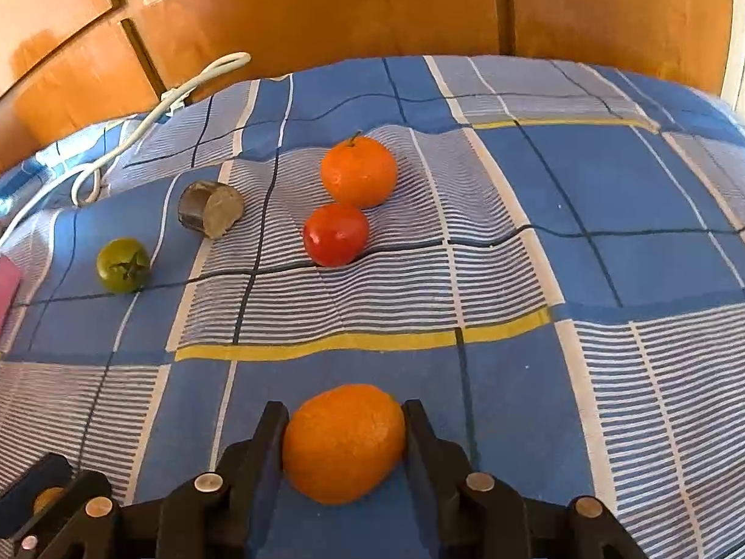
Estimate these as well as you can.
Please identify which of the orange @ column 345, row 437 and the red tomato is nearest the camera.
The orange

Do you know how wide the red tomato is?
Roughly 2.9 cm

